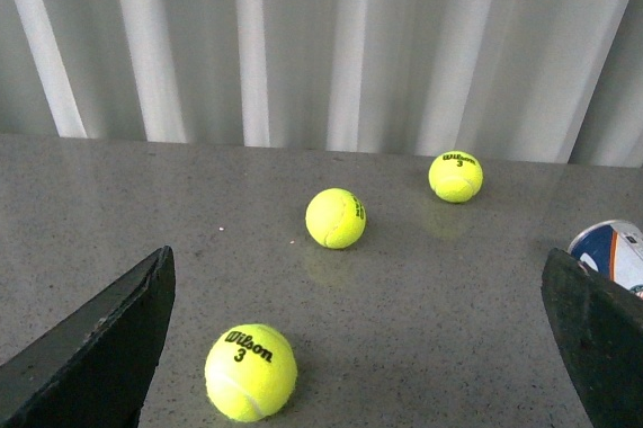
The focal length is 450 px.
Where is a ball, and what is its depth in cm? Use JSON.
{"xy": [250, 368], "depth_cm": 30.8}
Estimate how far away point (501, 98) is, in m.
0.673
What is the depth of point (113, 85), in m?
0.683
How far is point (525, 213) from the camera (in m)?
0.596
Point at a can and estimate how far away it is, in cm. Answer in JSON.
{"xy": [613, 247], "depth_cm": 34.3}
